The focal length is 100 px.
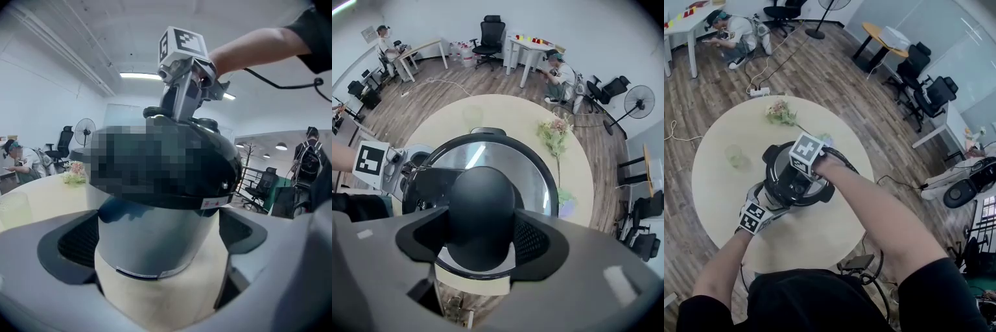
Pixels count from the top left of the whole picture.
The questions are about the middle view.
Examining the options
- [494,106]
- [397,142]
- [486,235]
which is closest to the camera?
[486,235]

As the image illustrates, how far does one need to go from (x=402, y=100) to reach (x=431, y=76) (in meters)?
0.965

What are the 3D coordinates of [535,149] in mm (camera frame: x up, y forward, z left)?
(71, 424, -165)

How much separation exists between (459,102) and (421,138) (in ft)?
0.904

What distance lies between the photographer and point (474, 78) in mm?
1554

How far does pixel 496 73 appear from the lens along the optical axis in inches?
65.12

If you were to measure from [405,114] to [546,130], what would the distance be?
2252 mm

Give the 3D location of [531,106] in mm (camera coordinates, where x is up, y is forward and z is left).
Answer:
(330, 493, -196)

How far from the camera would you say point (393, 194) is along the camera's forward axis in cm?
12.9

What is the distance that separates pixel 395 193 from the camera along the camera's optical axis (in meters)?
0.132

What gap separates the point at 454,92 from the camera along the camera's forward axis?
1.418 meters

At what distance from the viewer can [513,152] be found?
151mm

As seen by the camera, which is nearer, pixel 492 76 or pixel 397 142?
pixel 397 142

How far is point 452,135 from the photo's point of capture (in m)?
0.391

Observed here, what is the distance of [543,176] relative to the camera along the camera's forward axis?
15.5 cm

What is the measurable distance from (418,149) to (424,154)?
1.8 cm
